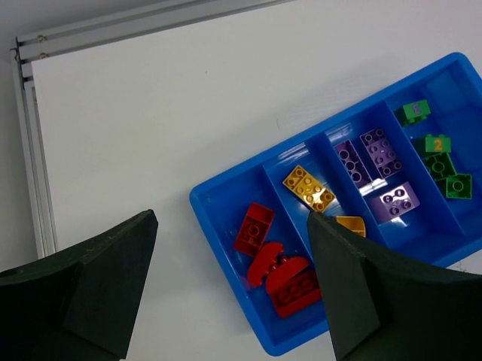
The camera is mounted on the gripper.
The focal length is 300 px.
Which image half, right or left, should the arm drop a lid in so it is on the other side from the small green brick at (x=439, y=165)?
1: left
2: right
1

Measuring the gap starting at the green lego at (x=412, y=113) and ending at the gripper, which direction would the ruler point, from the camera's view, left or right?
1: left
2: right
1

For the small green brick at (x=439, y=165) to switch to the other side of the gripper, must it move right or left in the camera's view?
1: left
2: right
1

